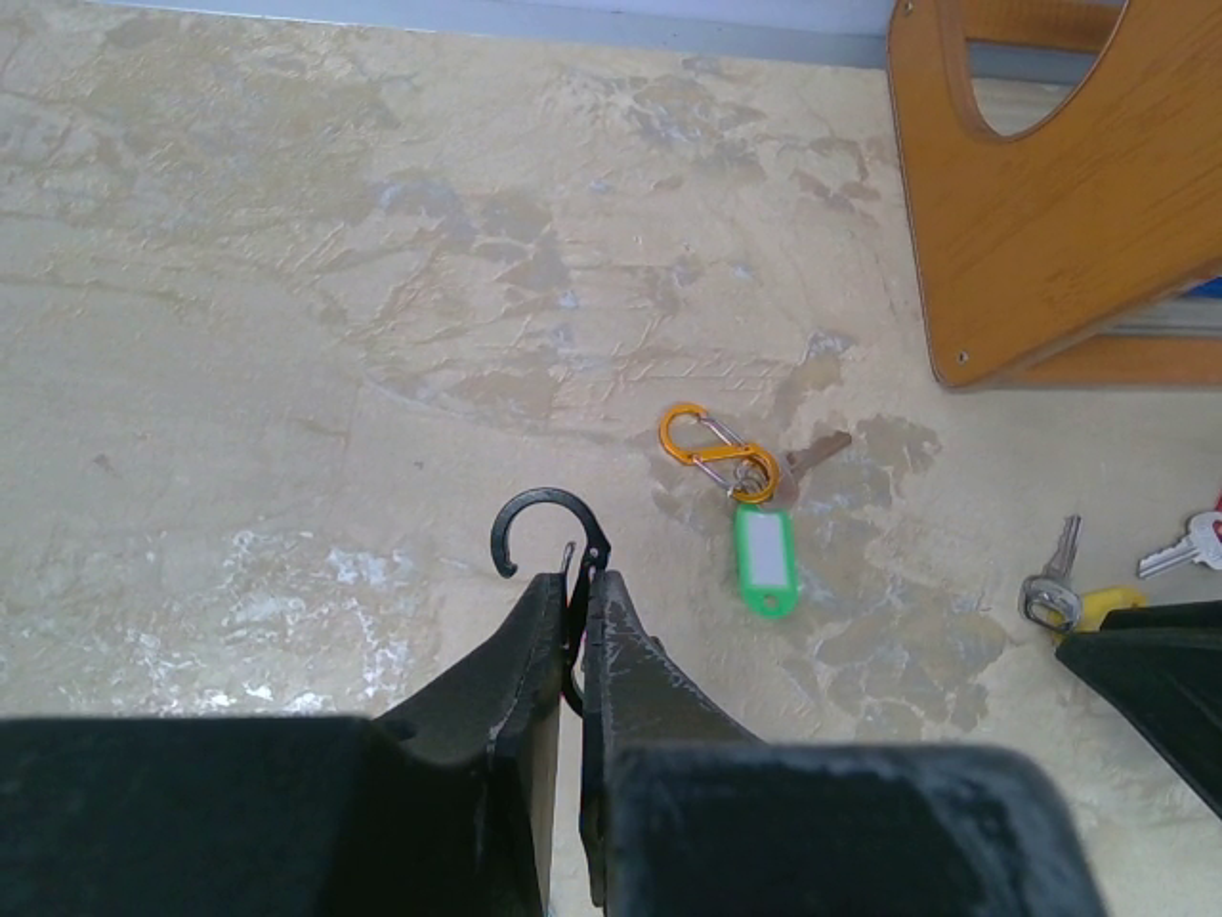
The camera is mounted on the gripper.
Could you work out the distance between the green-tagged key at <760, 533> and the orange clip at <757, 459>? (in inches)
1.2

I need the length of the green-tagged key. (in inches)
1.6

